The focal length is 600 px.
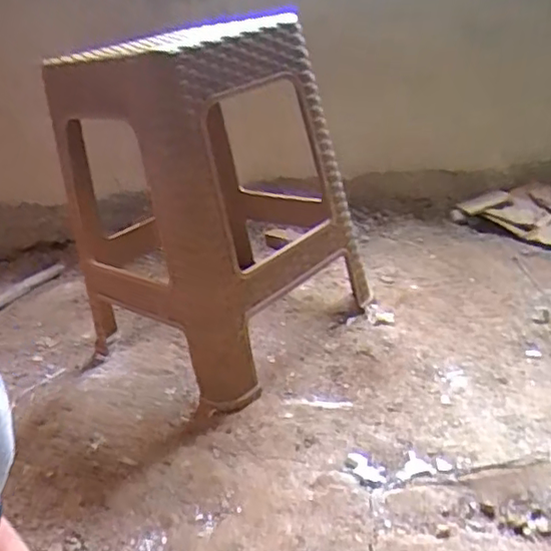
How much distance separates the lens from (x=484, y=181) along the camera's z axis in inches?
56.64

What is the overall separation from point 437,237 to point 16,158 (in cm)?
103.9

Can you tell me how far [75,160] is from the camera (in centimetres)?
86.5

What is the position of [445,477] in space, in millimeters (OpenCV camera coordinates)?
(191, 227, 682)

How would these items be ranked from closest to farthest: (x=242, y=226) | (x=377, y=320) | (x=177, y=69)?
(x=177, y=69)
(x=377, y=320)
(x=242, y=226)

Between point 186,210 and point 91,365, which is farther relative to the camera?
point 91,365

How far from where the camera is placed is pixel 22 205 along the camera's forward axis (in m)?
1.54

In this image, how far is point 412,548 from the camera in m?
0.60

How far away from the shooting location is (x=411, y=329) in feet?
3.12

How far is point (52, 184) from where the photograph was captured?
57.43 inches

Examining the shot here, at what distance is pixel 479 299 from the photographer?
1048 millimetres

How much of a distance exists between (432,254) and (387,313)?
311 millimetres

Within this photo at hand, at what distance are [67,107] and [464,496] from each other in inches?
26.78

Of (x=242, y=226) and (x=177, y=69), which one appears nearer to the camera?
(x=177, y=69)

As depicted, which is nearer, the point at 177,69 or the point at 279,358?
the point at 177,69

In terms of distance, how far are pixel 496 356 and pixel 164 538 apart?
1.728 ft

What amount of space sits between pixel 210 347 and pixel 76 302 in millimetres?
533

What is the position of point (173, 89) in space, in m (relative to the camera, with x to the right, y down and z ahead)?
(-0.117, -0.213, 0.692)

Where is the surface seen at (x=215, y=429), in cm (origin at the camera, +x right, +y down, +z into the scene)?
(-8.0, 20.6, 81.0)

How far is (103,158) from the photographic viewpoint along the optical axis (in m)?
1.32

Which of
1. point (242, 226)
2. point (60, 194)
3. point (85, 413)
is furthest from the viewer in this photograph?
point (60, 194)

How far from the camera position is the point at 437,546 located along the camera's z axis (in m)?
0.60

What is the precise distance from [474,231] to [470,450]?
27.58 inches
